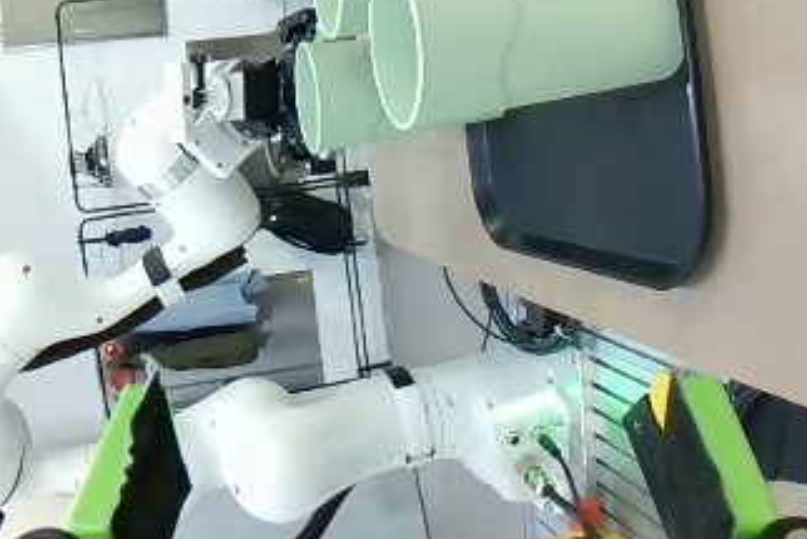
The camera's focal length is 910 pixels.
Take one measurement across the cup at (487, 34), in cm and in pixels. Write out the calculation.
Real size ≈ 16.9 cm
Edge pixels: (371, 49), (677, 12)
Size in the image = √((677 − 371)² + (49 − 12)²) = 308 px
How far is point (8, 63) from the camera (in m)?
4.053
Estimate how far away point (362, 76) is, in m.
0.672
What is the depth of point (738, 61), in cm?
44.3
